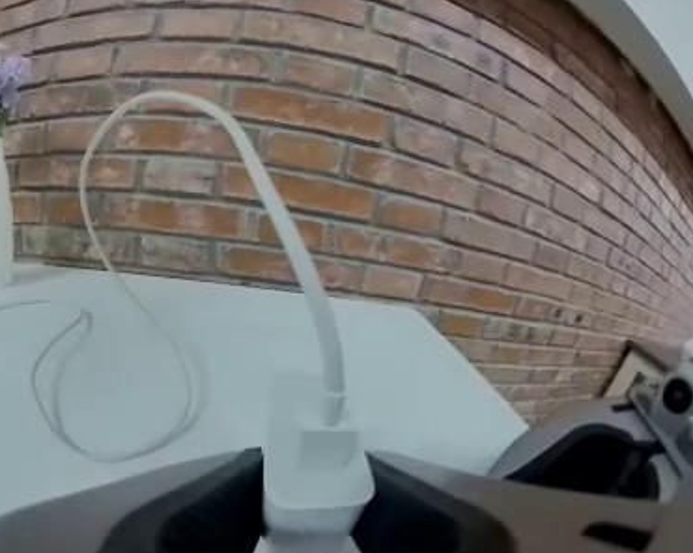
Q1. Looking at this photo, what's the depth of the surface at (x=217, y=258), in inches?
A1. 16.3 inches.

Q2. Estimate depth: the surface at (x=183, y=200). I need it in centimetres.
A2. 37.8 centimetres.

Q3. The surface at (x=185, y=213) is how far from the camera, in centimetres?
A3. 38.4 centimetres.

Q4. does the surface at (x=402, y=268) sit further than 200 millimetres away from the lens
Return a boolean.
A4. True

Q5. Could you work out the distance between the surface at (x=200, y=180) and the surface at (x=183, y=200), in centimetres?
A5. 4.0 centimetres.

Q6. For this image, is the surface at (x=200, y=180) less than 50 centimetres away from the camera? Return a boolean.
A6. True

